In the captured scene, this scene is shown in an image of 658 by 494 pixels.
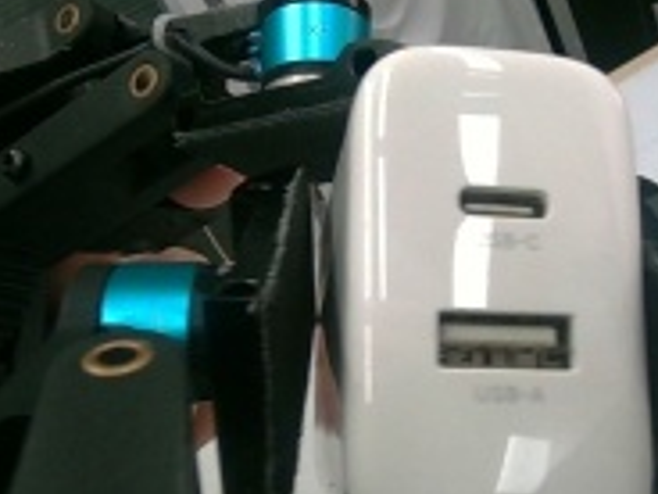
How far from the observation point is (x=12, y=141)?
5.11 inches

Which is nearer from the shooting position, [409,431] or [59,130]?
[409,431]

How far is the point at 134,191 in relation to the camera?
126mm

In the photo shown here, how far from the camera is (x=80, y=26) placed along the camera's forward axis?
0.120 metres

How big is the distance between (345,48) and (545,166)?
35 millimetres

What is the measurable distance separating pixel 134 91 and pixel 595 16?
1922 millimetres

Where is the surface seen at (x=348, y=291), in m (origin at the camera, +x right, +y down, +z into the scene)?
(0.002, 0.004, 0.076)

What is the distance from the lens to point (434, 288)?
0.074 meters

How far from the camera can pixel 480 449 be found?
0.071 metres

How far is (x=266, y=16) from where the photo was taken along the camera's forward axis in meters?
0.106

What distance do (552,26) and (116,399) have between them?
1903 millimetres

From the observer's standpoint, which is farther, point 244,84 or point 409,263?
point 244,84

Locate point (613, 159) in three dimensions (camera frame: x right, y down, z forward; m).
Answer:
(0.029, -0.009, 0.078)

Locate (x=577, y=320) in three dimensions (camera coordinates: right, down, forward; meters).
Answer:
(0.024, 0.007, 0.074)

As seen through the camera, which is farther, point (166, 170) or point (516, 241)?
point (166, 170)

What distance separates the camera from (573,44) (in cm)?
184.5

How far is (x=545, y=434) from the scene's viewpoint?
7.1 centimetres

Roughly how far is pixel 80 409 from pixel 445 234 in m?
0.036

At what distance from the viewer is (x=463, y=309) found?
7.4 centimetres

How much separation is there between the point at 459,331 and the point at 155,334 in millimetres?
29

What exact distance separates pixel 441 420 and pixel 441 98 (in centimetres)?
3.2
